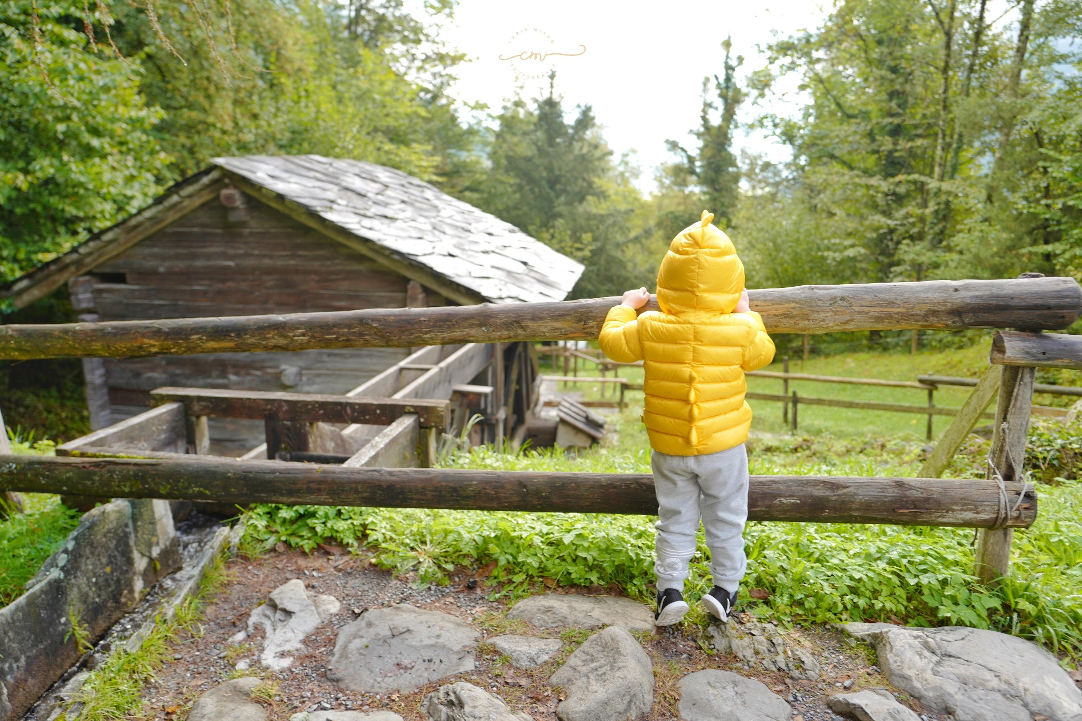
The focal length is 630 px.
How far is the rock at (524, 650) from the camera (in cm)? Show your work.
Endpoints: (486, 641), (560, 647)
Actual span: about 28.6 cm
Span in the image = sqrt((560 - 486)^2 + (647 - 641)^2) = 74 px
Depth = focal length * actual span / span in the image = 630 * 28.6 / 74 = 243.5 cm
